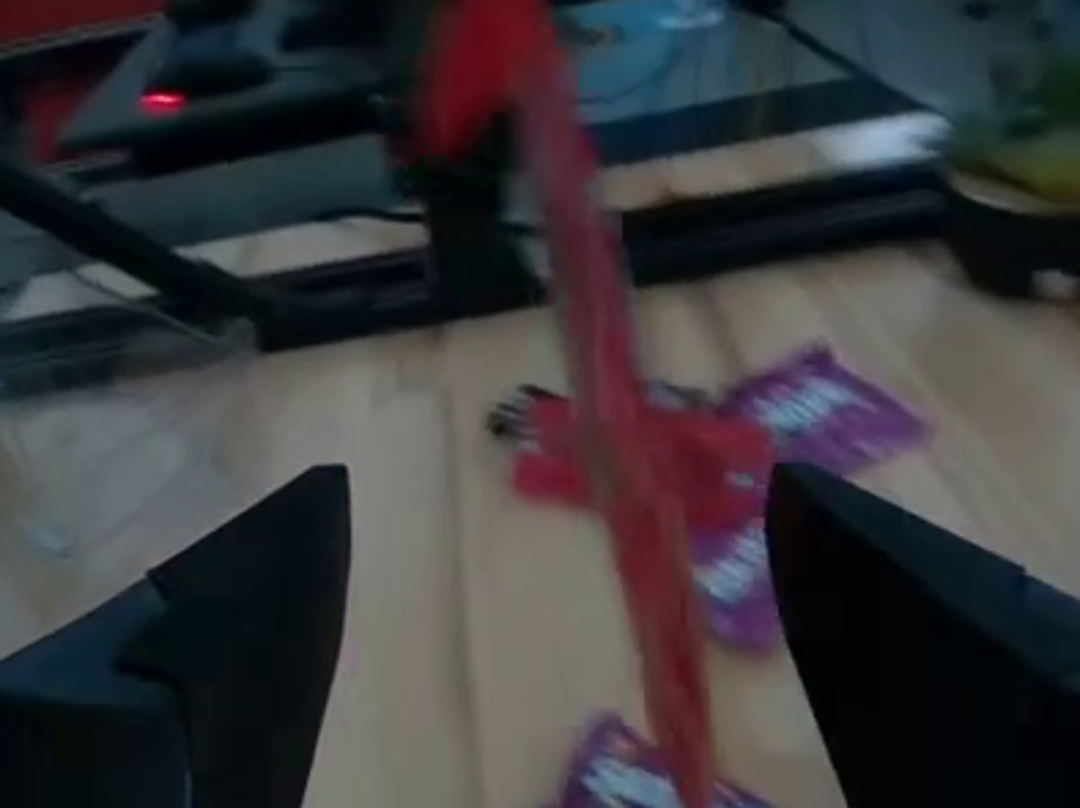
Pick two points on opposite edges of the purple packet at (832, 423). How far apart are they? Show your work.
Real size ≈ 6.8 cm
Edge pixels: (765, 371), (879, 460)
Size in the image = √((879 − 765)² + (460 − 371)²) = 145 px
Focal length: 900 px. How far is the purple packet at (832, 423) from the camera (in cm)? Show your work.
Depth = focal length × real size ÷ size in the image = 900 × 6.8 ÷ 145 = 42.2 cm
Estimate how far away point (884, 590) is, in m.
0.08
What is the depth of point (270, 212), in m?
0.81
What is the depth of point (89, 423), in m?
0.53
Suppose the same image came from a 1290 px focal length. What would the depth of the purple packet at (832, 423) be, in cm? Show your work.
Depth = focal length × real size ÷ size in the image = 1290 × 6.8 ÷ 145 = 60.5 cm
